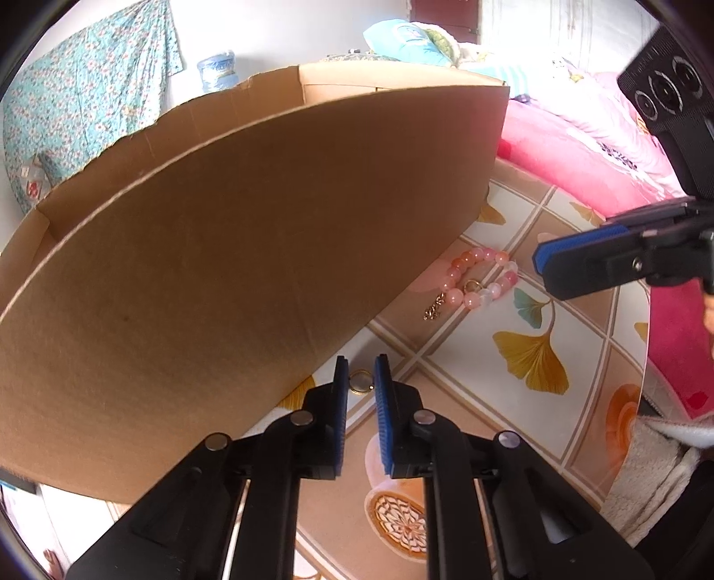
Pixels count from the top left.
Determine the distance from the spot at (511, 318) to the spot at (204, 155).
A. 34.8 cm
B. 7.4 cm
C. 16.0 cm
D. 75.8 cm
C

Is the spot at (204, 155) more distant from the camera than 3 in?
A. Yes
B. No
B

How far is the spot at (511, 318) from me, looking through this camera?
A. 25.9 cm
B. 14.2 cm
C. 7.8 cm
B

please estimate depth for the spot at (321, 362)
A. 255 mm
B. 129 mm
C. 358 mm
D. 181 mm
B

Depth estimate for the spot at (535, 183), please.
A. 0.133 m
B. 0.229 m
B

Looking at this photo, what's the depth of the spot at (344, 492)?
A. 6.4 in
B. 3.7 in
B

